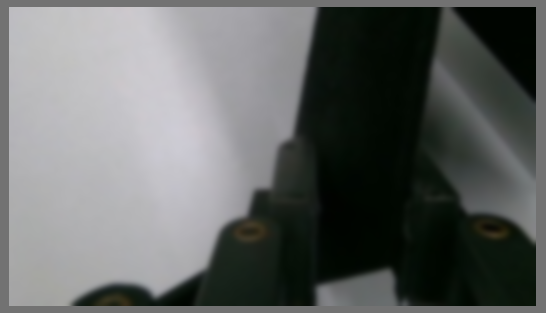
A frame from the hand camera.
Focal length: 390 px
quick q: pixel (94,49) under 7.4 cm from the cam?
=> No
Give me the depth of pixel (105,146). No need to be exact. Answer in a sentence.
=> Along the camera's viewing axis, pixel (105,146) is 15 cm out.
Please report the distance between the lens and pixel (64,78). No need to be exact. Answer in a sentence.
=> The distance between the camera and pixel (64,78) comes out to 16 cm.
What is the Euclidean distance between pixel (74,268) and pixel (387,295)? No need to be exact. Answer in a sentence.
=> A straight line from pixel (74,268) to pixel (387,295) would be 10 cm long.
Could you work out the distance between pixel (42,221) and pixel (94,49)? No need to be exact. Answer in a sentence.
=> From pixel (42,221) to pixel (94,49) it is 7 cm.
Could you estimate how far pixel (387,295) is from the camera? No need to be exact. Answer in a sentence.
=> The photo places pixel (387,295) at a depth of 13 cm.
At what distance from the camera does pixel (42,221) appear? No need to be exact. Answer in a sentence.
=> The distance between the lens and pixel (42,221) is 14 cm.
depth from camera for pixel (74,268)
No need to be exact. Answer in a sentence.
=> The estimated depth of pixel (74,268) from the camera is 14 cm.
